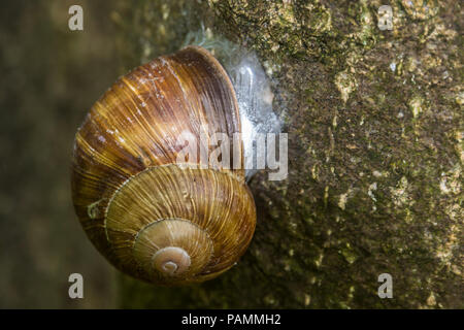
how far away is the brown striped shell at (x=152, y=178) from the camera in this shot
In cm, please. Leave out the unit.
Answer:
11.8
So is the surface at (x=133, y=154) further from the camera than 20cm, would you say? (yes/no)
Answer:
no
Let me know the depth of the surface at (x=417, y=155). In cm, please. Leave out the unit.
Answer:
12.0
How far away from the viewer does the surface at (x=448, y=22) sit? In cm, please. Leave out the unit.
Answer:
11.3
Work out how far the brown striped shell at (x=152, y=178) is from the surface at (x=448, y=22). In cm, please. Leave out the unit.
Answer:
5.5
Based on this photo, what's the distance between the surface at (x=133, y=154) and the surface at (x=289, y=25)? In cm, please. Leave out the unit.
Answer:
3.5
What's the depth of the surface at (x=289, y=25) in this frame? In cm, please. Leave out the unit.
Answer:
12.1
